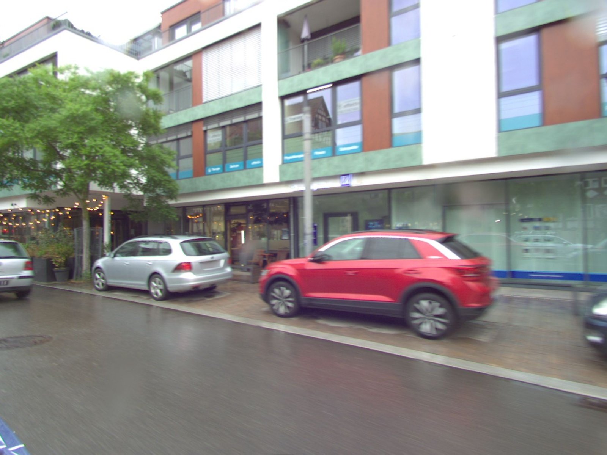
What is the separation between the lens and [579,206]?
10291 millimetres

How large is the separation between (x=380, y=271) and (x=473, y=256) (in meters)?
1.33

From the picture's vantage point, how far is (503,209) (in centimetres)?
1105

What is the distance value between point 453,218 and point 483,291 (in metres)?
7.10

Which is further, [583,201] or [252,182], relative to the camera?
[252,182]

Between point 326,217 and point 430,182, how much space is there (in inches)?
215

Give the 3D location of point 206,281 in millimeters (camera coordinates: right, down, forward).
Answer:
(-2188, 1194, 8450)

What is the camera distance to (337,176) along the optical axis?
40.3 feet

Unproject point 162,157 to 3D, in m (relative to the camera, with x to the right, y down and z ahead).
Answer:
(-4.51, -2.17, 11.85)

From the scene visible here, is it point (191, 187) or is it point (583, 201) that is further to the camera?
point (191, 187)

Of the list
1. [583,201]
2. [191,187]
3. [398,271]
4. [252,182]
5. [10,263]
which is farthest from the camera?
[191,187]

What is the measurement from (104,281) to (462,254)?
882 cm

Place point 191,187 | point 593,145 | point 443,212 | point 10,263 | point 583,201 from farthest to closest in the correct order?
point 191,187, point 443,212, point 583,201, point 593,145, point 10,263

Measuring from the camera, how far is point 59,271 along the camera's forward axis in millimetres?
11730

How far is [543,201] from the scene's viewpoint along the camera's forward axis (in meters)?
10.7

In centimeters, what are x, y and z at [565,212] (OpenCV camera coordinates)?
(700, -38, 1050)

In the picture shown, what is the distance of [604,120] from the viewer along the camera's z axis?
8566mm

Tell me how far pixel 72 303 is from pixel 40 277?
1783 millimetres

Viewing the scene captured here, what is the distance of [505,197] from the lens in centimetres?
1091

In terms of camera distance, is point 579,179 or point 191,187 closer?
point 579,179

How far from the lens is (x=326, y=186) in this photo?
1241 cm

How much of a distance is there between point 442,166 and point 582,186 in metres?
3.52

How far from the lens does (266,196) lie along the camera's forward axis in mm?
14143
